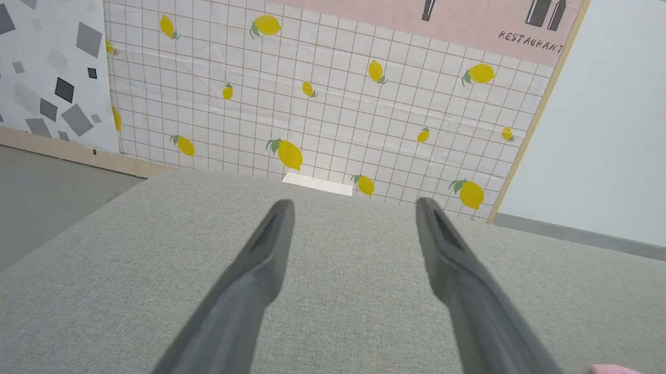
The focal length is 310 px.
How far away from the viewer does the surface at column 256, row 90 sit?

Depth: 89 centimeters.

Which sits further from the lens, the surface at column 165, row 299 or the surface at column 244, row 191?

The surface at column 244, row 191 lies farther out.

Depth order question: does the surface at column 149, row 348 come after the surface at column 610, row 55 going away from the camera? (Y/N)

N.

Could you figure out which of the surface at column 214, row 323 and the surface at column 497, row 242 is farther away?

The surface at column 497, row 242 is farther.

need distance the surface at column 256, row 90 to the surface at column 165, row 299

Somewhere around 74 centimeters.

